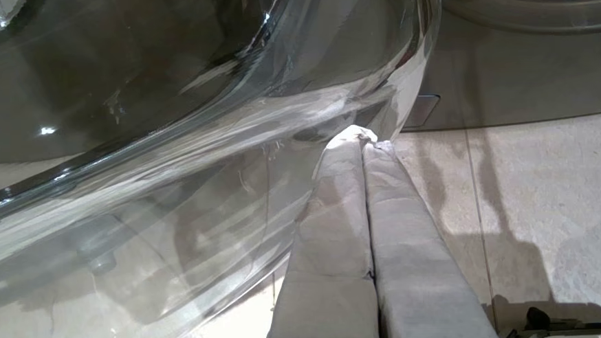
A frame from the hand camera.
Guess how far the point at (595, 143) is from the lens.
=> The camera is 74.3 cm from the point at (595, 143).
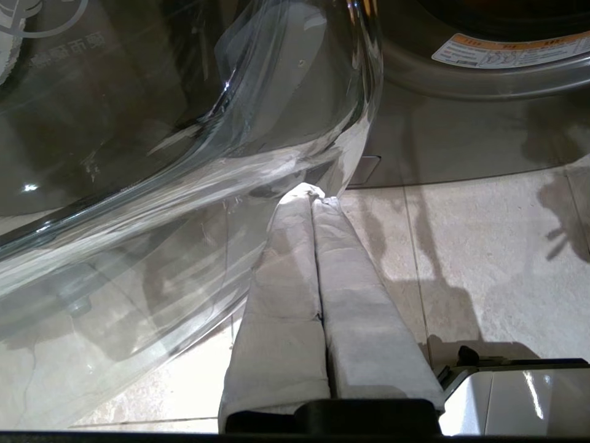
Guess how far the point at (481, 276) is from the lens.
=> The camera is 73.4 cm from the point at (481, 276).
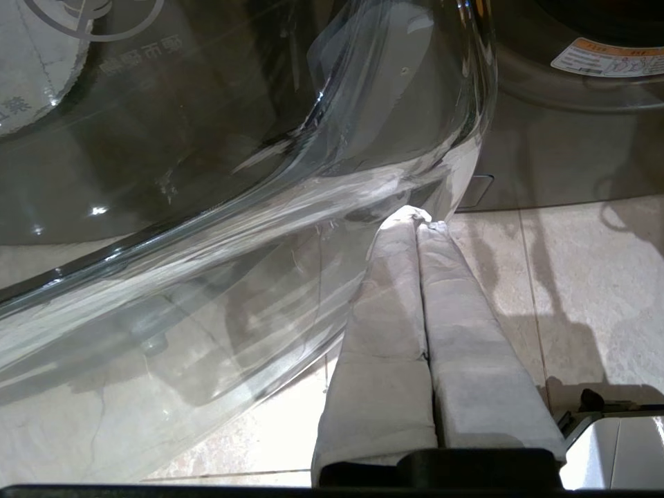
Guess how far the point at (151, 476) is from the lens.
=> The camera is 65.4 cm from the point at (151, 476).
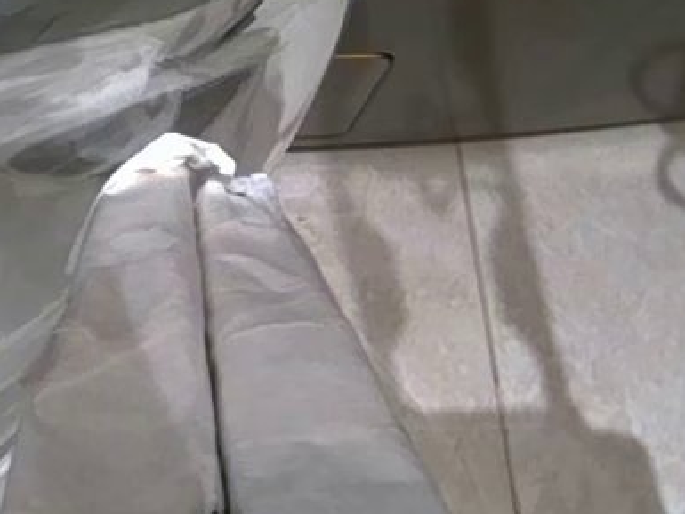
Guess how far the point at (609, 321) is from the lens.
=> The camera is 78.7 cm from the point at (609, 321).
